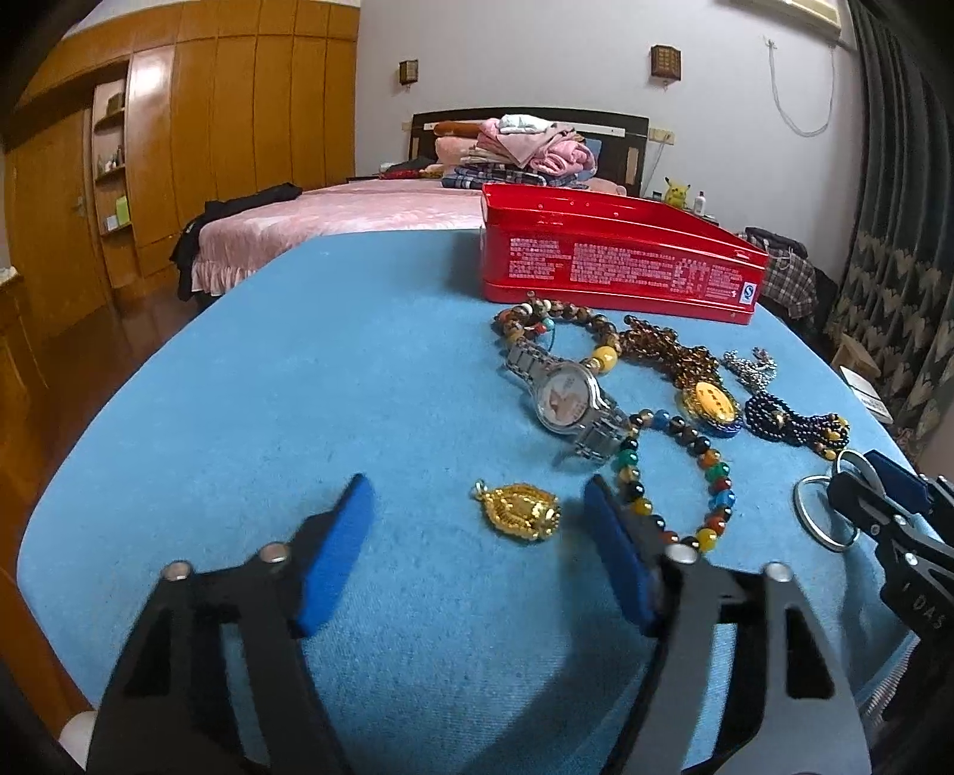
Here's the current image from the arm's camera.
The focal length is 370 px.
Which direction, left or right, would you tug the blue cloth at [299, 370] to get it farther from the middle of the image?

Left.

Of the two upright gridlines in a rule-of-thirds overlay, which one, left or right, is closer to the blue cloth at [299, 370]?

Left.

